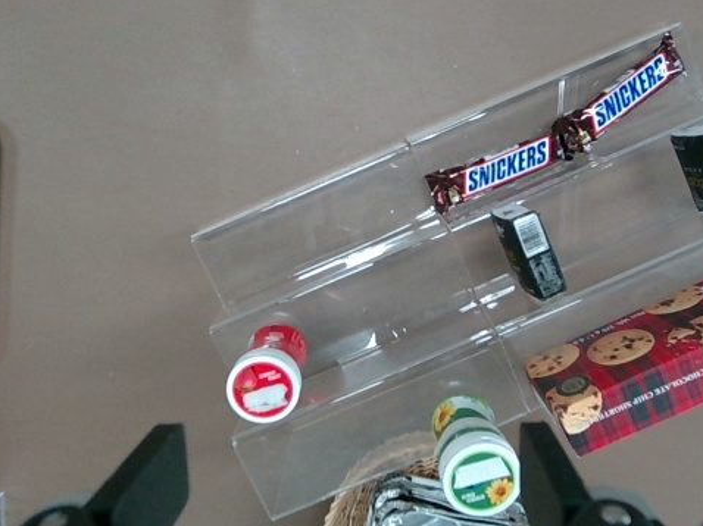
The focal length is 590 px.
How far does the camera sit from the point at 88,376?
2.023ft

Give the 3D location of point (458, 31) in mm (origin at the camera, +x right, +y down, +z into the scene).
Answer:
(103, -224, 546)

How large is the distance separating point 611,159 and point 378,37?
0.835 feet

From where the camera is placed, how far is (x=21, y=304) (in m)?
0.603

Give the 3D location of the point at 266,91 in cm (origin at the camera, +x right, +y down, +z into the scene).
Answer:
(-8.1, -16.5, 56.0)

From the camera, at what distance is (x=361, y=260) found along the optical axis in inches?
23.01

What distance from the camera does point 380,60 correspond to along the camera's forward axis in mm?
552

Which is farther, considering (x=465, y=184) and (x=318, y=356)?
(x=318, y=356)

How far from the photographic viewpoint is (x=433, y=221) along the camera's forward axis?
570 mm

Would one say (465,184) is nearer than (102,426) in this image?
Yes

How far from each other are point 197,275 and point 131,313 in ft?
0.248

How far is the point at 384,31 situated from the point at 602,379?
1.212ft

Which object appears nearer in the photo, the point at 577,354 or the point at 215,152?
the point at 577,354

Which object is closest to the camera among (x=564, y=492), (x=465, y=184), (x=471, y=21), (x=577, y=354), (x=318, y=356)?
(x=564, y=492)

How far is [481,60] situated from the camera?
0.551m

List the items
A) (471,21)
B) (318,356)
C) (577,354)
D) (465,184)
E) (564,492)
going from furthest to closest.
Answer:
1. (318,356)
2. (471,21)
3. (465,184)
4. (577,354)
5. (564,492)

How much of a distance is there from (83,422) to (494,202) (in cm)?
46.8

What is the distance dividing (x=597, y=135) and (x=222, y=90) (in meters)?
0.350

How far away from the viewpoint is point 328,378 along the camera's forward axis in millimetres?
592

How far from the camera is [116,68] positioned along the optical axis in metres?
0.559

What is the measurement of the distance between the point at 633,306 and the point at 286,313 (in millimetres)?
324

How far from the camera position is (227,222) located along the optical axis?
58.0 cm

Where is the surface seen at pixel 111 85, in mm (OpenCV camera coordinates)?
(-226, -168, 562)
